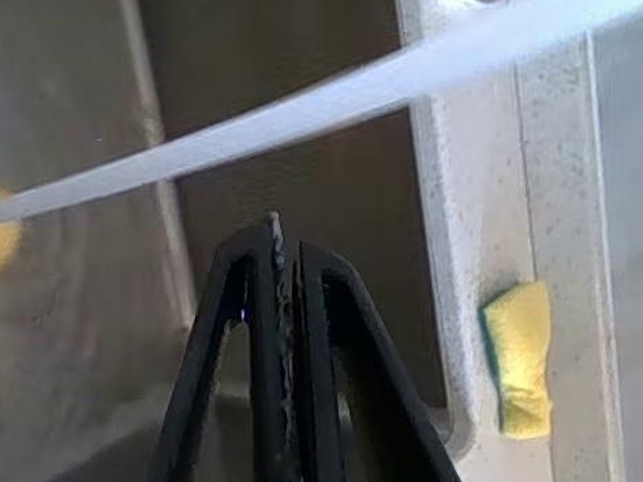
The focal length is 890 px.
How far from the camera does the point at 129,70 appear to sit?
64.3 centimetres

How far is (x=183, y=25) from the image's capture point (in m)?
0.618

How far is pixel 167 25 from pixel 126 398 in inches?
10.40

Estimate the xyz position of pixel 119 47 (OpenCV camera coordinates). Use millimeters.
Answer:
(-146, -139, 638)

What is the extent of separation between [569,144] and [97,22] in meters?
0.329

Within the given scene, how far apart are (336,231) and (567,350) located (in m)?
0.189

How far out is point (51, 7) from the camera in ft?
1.942

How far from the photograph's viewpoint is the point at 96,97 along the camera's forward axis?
620mm

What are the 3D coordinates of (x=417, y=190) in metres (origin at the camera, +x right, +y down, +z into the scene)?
(0.055, -0.029, 0.555)

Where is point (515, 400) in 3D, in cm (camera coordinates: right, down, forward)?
(12.3, 10.4, 59.8)

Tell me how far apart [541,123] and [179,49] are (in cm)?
24.8

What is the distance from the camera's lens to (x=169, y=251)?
66.9 centimetres

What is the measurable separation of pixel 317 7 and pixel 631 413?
351 mm

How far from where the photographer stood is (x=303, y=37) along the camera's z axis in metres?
0.569

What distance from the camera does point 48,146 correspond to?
0.586m

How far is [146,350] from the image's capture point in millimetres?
651

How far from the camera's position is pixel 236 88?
607mm

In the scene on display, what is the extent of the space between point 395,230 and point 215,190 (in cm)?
14.2
